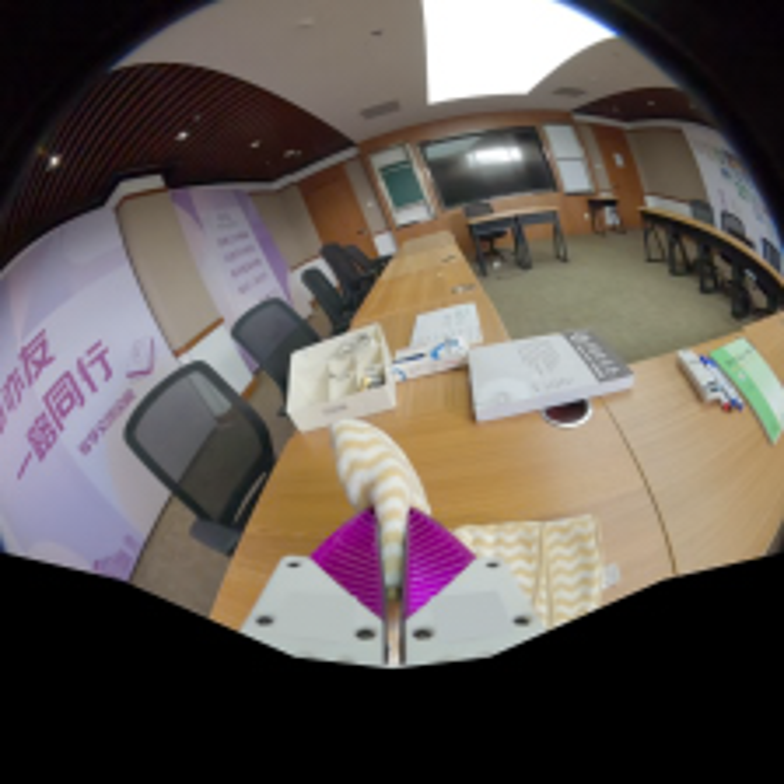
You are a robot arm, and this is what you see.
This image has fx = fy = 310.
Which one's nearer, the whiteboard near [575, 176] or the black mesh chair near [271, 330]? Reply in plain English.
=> It's the black mesh chair.
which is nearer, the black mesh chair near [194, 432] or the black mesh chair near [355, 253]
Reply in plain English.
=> Going with the black mesh chair near [194, 432].
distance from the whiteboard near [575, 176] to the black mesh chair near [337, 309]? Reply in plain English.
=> approx 5460mm
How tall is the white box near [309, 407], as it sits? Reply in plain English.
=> It stands 102mm high.
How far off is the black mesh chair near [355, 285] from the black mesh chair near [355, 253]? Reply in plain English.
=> Just about 820mm.
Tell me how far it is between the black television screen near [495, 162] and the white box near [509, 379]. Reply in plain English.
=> I'd say 5560mm.
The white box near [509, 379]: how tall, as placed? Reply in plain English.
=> It stands 28mm high.
